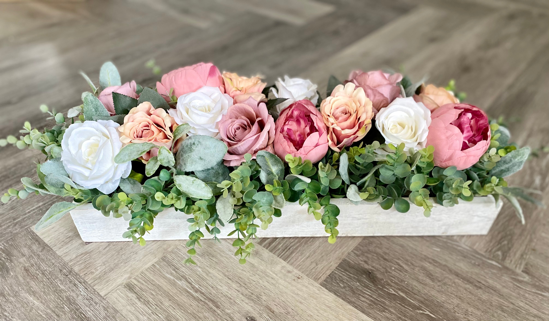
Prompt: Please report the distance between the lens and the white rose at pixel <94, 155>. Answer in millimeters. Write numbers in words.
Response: Six hundred fifty-nine millimetres

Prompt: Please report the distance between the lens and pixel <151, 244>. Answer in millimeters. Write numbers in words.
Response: Seven hundred fifty-two millimetres

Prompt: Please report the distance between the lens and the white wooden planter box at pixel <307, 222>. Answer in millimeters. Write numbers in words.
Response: Seven hundred fifty-seven millimetres

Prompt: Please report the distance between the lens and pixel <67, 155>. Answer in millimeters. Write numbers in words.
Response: Six hundred sixty-four millimetres

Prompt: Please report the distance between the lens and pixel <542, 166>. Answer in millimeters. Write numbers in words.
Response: Nine hundred eighty-six millimetres

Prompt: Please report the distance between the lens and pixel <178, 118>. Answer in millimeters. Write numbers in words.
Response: Six hundred eighty-nine millimetres

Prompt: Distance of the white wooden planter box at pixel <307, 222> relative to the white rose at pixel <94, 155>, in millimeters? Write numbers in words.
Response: Three hundred millimetres

